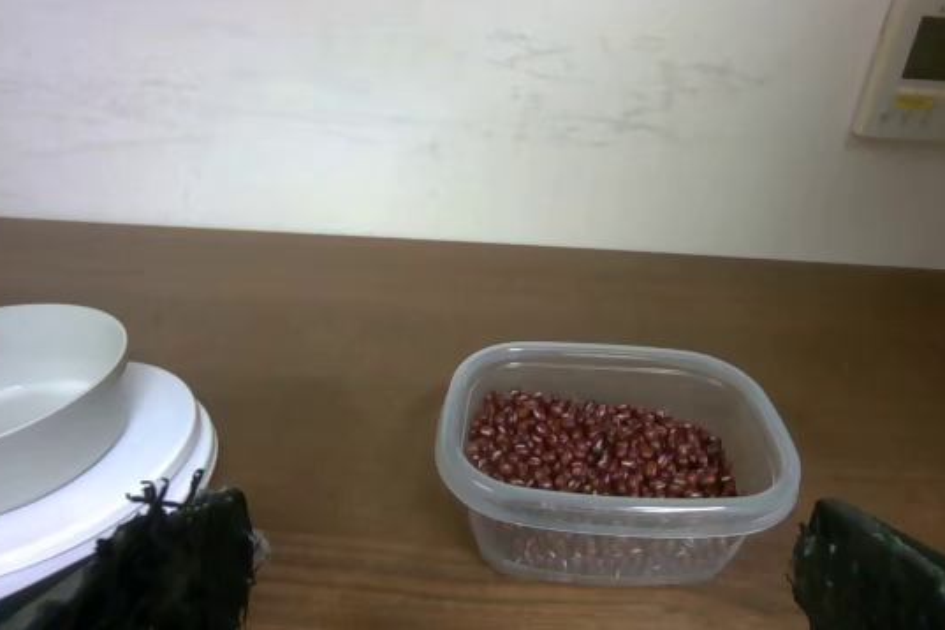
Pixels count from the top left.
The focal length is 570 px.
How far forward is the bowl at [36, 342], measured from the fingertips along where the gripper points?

19 centimeters

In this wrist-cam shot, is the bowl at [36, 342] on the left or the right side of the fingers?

left

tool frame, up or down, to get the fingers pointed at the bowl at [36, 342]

down

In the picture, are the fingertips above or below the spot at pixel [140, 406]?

below

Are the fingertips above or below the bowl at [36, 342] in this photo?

below

